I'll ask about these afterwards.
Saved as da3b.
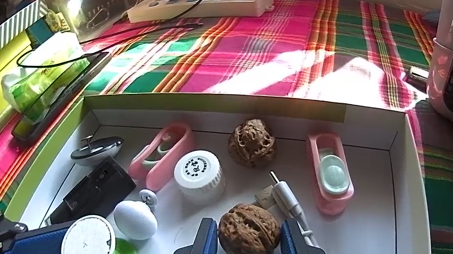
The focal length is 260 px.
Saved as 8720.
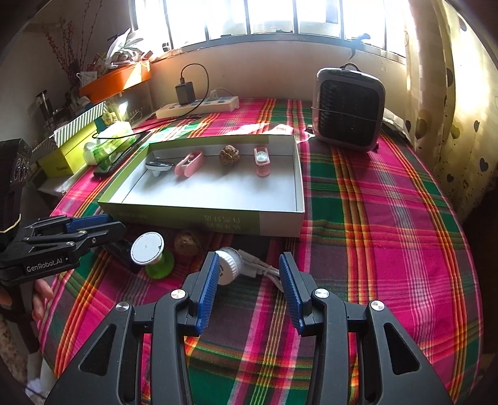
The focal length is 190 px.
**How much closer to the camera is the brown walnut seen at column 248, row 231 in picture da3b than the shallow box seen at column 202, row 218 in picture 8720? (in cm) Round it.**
6

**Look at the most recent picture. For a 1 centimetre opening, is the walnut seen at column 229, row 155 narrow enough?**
No

